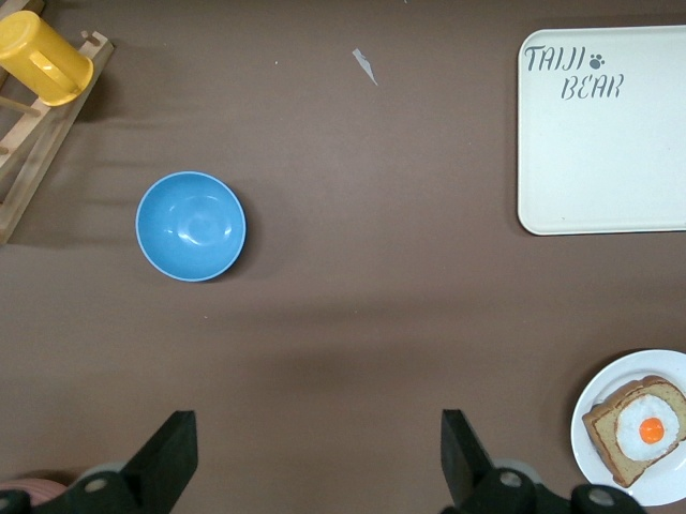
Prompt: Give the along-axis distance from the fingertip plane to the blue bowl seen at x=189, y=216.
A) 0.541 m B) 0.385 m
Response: B

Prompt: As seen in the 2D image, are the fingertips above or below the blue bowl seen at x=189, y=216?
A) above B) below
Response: B

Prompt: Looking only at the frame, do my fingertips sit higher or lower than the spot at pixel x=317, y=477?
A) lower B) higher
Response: B

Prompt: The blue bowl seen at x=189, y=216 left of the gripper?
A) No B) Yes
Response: B

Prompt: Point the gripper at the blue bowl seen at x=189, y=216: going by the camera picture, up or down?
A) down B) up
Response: B

